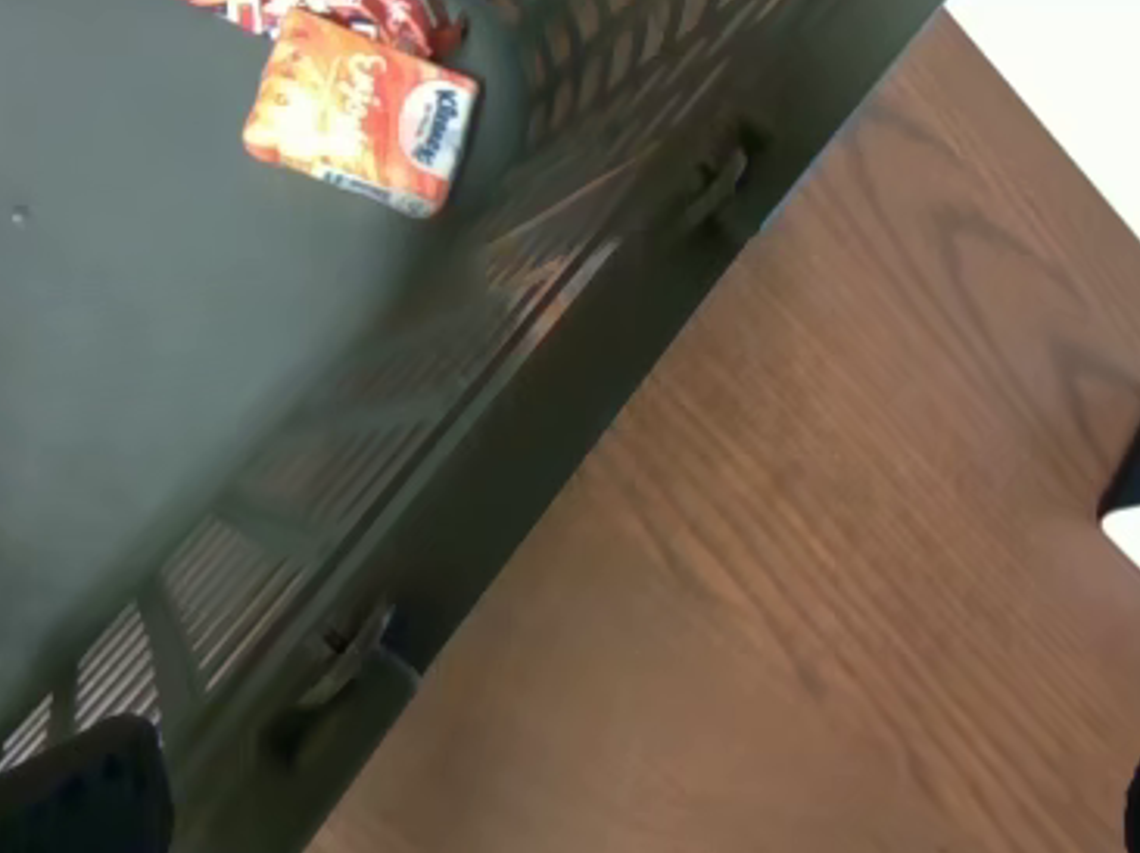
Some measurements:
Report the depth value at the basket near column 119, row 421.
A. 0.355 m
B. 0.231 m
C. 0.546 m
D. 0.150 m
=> A
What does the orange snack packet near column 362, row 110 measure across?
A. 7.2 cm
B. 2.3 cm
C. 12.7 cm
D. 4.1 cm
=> A
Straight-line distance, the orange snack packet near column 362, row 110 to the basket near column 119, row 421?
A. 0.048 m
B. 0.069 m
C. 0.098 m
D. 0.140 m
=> D
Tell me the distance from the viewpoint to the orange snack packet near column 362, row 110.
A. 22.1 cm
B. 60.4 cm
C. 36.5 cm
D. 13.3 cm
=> C
